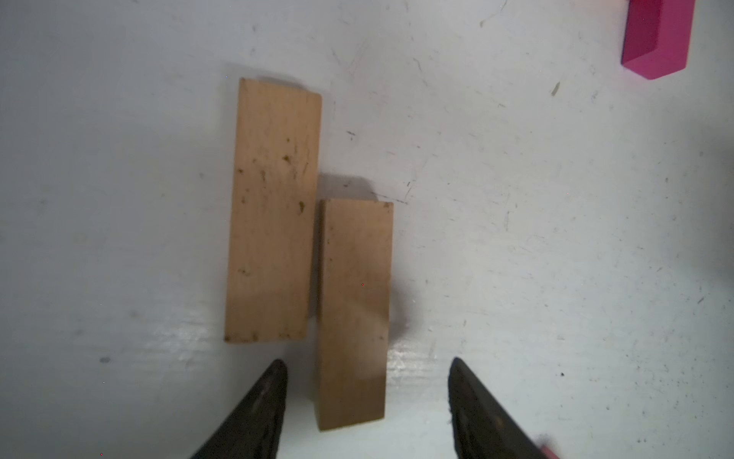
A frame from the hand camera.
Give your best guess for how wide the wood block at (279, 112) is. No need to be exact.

1 in.

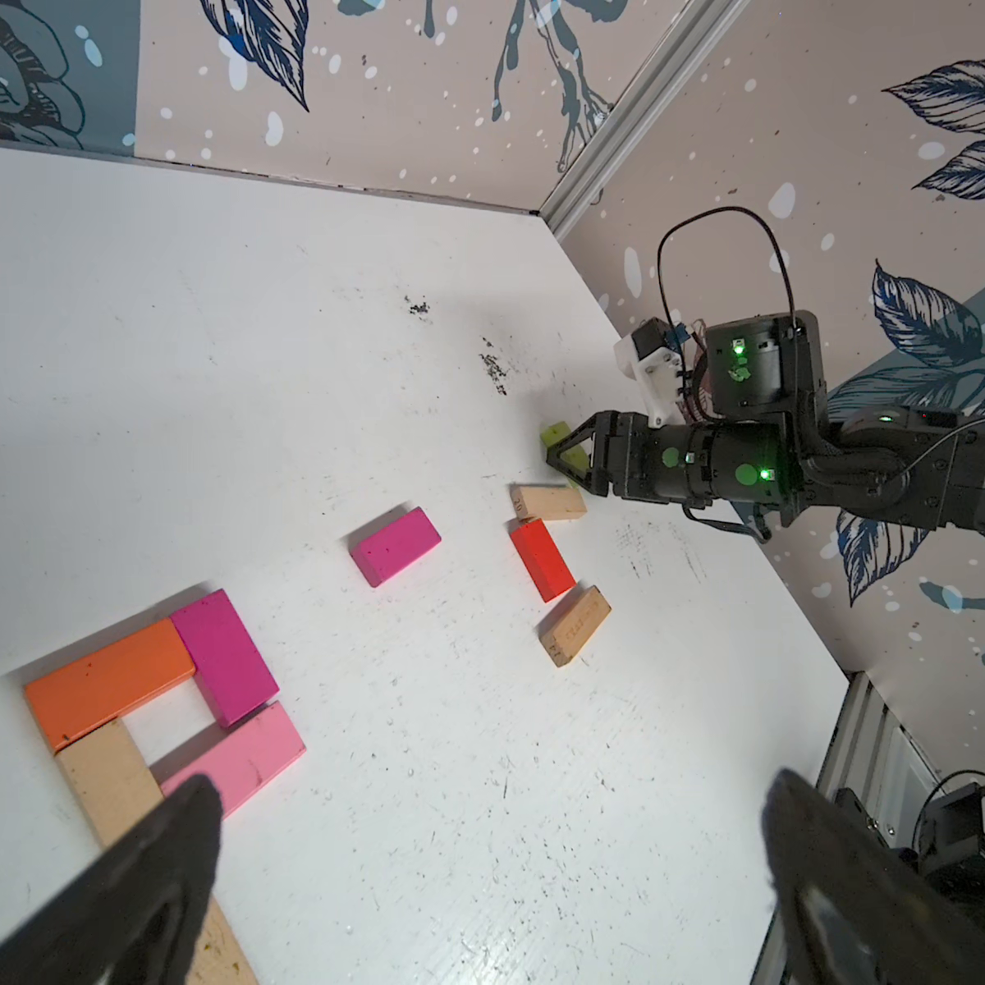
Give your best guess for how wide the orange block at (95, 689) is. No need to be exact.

1 in.

